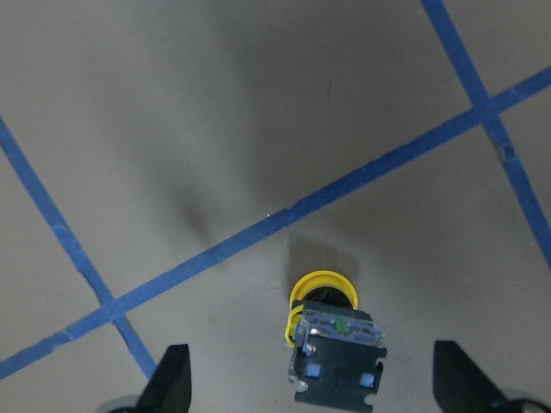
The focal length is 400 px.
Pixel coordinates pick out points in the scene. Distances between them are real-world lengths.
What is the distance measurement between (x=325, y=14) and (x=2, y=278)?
0.785 ft

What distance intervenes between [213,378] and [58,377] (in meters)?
0.096

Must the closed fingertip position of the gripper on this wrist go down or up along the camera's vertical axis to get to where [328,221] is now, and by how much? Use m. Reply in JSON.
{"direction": "up", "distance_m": 0.050}

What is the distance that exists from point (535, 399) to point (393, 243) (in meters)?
0.135

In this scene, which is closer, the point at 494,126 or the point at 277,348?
the point at 494,126

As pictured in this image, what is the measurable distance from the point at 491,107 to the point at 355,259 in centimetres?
11.2

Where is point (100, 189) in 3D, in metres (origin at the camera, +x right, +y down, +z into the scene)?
(-0.101, -0.011, 0.227)

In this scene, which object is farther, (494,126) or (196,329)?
(196,329)

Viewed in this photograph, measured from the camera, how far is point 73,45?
0.708 feet

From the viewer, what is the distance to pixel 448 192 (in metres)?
0.225

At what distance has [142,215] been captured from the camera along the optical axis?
0.752 feet

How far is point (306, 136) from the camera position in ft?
0.725

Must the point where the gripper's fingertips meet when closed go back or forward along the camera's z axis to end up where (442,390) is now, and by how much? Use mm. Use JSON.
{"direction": "back", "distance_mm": 22}

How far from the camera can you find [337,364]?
164 millimetres

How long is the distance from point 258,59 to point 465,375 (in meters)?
0.175

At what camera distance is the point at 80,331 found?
24.1 cm

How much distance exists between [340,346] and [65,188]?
174 mm

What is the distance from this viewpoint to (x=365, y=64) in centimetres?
21.5

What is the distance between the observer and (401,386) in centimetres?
24.3

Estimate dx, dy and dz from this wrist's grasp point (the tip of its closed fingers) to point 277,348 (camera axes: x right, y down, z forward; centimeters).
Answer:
(-1.3, 2.7, 8.0)

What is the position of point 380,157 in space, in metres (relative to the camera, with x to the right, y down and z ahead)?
(0.057, -0.028, 0.222)

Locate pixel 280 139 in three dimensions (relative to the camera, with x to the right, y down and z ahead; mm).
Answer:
(1, -38, 222)

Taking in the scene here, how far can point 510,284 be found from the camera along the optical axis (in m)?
0.233

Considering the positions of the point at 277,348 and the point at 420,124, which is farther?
the point at 277,348

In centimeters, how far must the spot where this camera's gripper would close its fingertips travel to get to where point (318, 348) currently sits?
0.5
